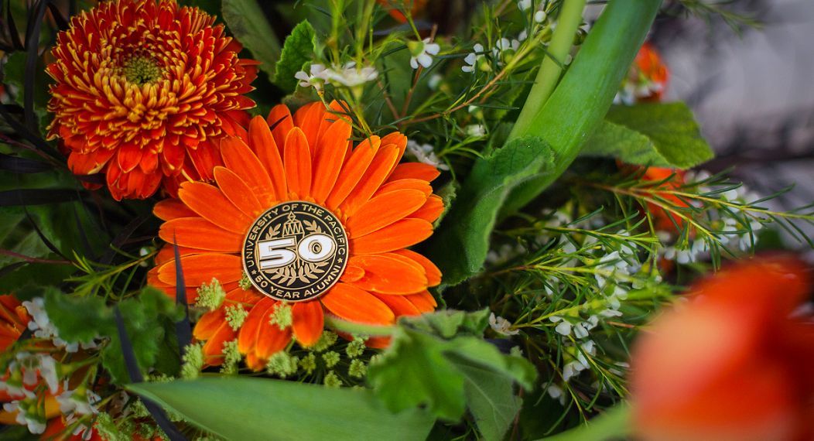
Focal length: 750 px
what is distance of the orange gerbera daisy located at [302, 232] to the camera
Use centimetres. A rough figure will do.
About 22 centimetres.
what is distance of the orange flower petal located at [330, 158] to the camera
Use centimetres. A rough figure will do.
About 22 centimetres.
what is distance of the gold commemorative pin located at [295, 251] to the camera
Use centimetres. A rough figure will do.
About 22 centimetres.
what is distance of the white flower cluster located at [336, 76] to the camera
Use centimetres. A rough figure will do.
About 20 centimetres.
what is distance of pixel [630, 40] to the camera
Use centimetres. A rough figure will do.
About 20 centimetres.
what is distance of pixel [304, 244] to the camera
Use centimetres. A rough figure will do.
About 22 centimetres.
